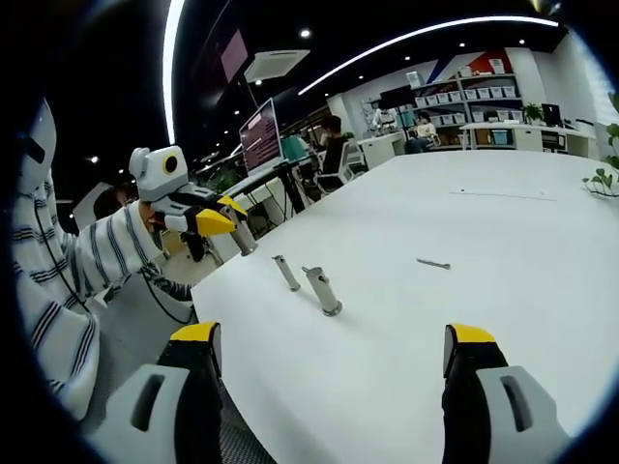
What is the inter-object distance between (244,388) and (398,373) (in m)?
0.17

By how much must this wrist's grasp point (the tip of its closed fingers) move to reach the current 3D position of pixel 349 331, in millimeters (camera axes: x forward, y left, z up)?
(88, -27, -45)

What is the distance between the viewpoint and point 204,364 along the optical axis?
87 mm

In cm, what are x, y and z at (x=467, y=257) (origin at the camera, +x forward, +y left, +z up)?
(23.2, -20.1, -2.9)

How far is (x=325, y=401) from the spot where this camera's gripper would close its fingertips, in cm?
9.1

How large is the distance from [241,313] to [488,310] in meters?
0.35

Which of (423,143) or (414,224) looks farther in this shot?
(423,143)

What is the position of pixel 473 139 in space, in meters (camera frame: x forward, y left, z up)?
(3.099, -3.188, 2.051)

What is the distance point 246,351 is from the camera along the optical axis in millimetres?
228

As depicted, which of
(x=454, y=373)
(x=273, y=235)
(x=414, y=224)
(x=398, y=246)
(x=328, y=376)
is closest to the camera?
(x=454, y=373)

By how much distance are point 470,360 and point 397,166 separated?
2.864ft

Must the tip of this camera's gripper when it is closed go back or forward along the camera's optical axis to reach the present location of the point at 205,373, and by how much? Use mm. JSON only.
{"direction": "back", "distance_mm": 42}

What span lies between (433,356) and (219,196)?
30.8 centimetres

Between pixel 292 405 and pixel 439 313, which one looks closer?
pixel 292 405

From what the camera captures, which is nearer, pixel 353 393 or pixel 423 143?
pixel 353 393

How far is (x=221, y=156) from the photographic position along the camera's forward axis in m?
4.77

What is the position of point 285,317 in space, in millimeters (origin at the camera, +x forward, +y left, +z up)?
(268, 51, -113)

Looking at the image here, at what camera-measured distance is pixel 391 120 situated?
3.71 meters

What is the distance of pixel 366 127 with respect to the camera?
17.194 ft

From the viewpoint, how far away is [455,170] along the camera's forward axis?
556mm

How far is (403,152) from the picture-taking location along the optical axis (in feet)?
11.32

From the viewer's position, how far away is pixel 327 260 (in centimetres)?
36.5

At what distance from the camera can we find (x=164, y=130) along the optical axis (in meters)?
2.71

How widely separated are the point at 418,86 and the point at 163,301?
5813 millimetres

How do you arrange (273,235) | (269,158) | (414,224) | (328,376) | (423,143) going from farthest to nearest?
(423,143), (269,158), (273,235), (414,224), (328,376)

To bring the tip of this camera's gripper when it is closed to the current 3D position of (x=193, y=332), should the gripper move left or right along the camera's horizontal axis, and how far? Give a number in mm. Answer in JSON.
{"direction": "left", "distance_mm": 99}

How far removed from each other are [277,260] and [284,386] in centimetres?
17.5
